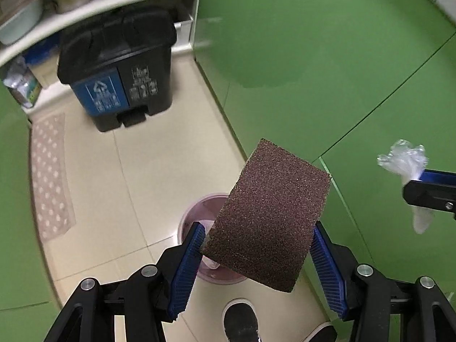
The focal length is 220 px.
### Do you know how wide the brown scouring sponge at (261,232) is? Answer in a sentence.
I'd say 4.5 cm.

